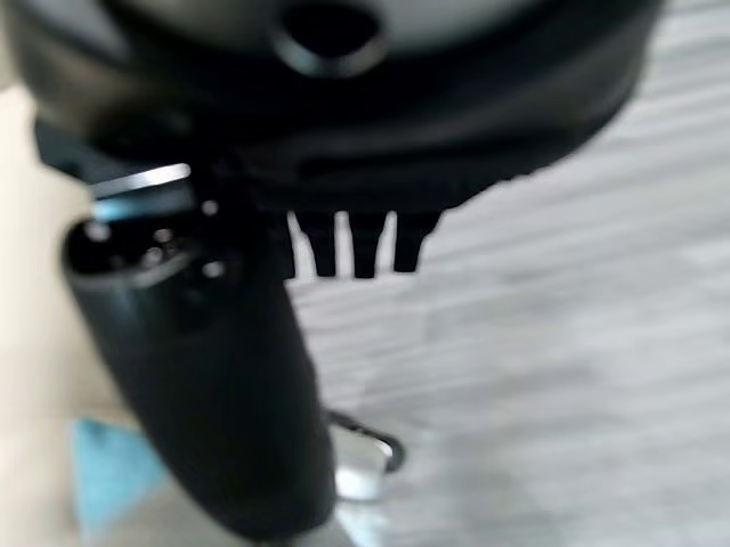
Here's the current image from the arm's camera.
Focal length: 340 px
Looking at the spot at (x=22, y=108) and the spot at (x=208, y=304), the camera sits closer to the spot at (x=208, y=304).
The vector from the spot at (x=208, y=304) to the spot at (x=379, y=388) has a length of 61.0 cm.
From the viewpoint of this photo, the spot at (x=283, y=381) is 7.6 cm away.
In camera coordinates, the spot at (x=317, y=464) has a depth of 9.1 cm.
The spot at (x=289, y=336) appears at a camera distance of 7.7 cm.
